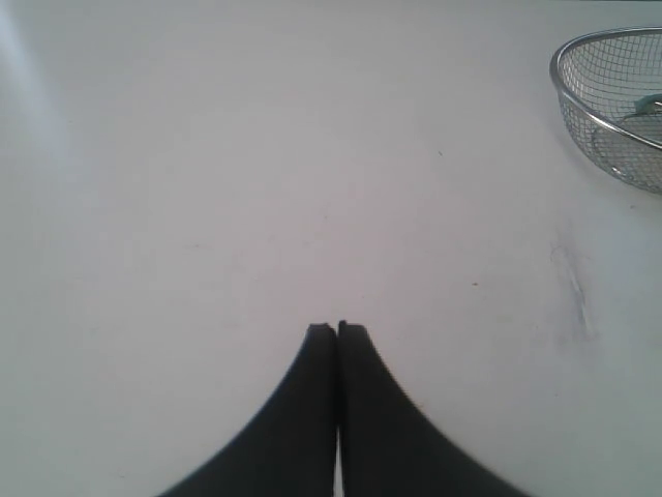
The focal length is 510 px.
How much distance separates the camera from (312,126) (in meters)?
0.44

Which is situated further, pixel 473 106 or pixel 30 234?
pixel 473 106

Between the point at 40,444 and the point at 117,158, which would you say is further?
the point at 117,158

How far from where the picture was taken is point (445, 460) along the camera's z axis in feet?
0.22

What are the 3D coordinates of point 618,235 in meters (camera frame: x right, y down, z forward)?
(0.194, 0.007, 0.347)

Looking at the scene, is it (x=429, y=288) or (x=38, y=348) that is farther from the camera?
(x=429, y=288)

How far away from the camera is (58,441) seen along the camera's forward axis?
236 millimetres

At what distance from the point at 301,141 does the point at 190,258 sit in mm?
149

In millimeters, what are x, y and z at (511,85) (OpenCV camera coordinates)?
(175, -135, 494)

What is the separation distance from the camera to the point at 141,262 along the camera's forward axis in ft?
1.04

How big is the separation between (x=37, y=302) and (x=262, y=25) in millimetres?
417

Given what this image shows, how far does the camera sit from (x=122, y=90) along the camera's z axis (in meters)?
0.47

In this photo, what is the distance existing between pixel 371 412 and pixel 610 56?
457mm

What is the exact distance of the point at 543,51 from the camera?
0.55m

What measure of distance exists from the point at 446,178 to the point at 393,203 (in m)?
0.05

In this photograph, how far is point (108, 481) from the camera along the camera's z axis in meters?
0.22

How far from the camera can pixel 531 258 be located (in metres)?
0.33

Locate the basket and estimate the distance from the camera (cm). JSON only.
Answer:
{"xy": [579, 115], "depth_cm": 35.4}
